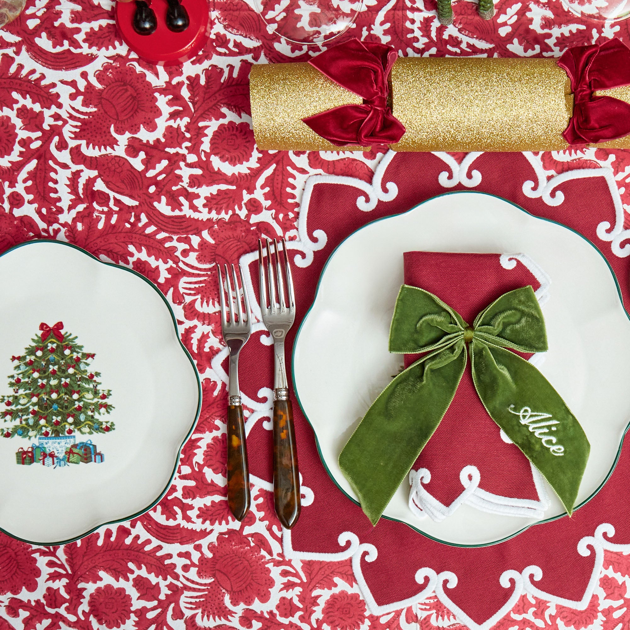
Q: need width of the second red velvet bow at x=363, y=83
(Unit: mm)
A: Best guess: 80 millimetres.
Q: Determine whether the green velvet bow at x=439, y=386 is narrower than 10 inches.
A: yes
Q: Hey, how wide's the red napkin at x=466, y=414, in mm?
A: Something like 94 millimetres.
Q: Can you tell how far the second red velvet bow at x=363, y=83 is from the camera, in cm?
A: Depth: 51.7 centimetres.
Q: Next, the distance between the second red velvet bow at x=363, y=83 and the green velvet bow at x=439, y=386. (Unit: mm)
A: Best guess: 234 millimetres.
